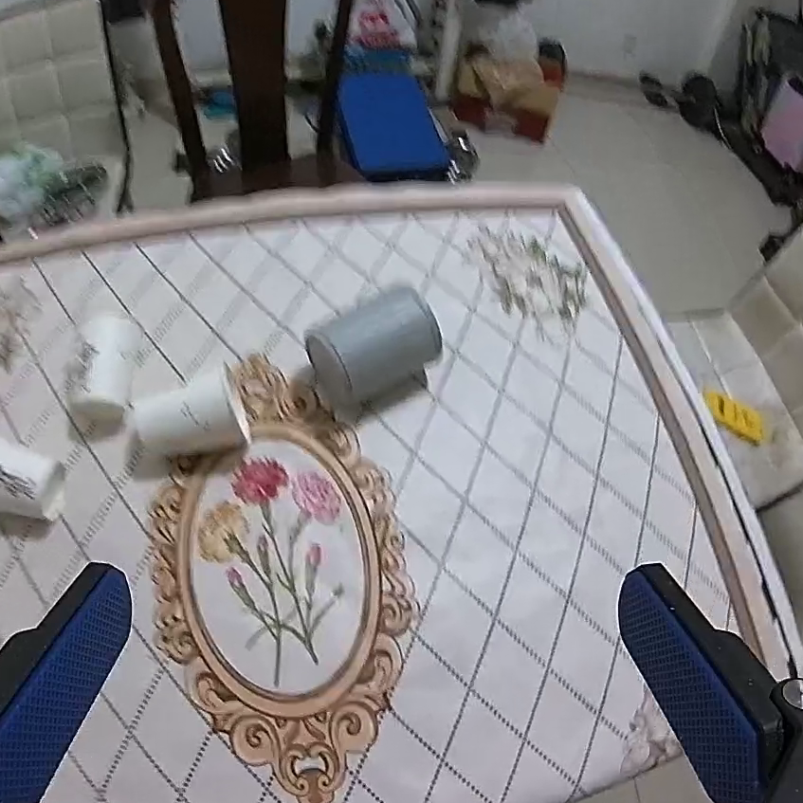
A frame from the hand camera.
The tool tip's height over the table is 13.1 in.
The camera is 18.2 in above the table.
